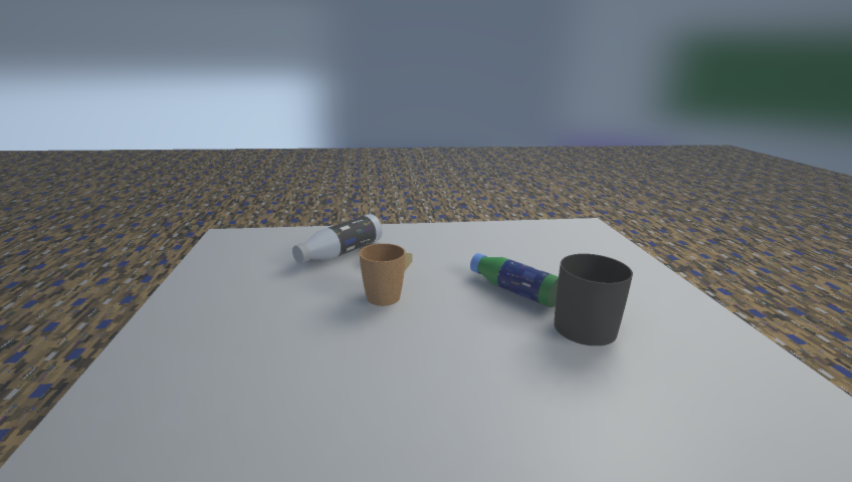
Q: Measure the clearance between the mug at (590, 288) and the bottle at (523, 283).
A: 0.6 inches
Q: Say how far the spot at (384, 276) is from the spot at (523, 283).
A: 7.6 inches
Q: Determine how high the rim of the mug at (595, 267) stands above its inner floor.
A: 3.3 inches
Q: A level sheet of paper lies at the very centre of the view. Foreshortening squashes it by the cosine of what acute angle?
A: 67°
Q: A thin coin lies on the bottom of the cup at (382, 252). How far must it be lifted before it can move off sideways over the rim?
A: 2.6 inches
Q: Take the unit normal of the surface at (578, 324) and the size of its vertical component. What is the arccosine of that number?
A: 87°
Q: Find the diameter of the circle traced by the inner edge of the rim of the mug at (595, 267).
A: 3.1 inches
